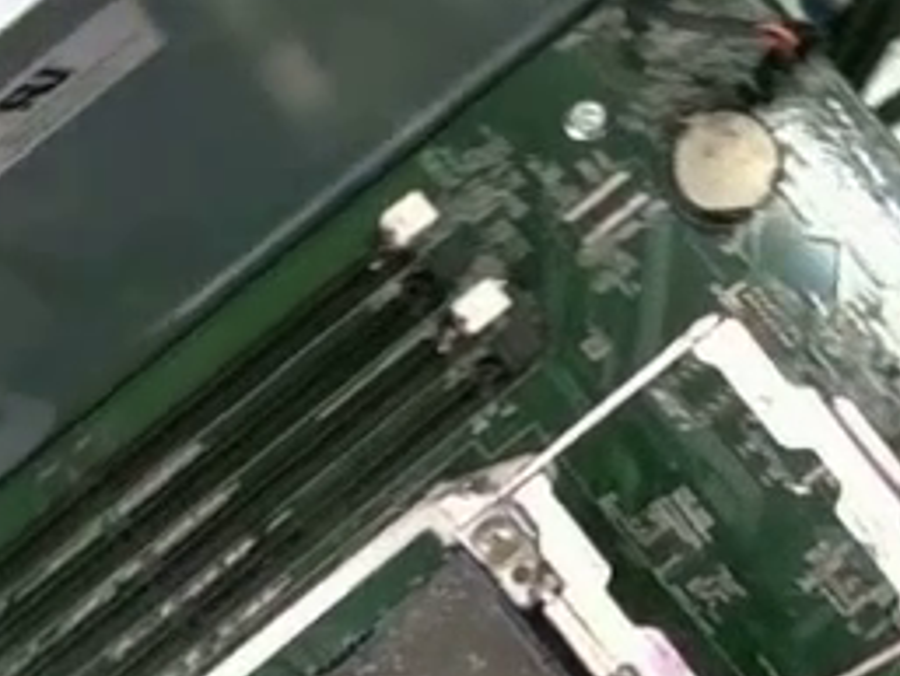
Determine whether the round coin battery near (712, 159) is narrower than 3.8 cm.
yes
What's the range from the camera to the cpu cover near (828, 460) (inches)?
10 in
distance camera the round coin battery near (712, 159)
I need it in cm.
26 cm
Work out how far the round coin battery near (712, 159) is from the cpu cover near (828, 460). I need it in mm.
61 mm
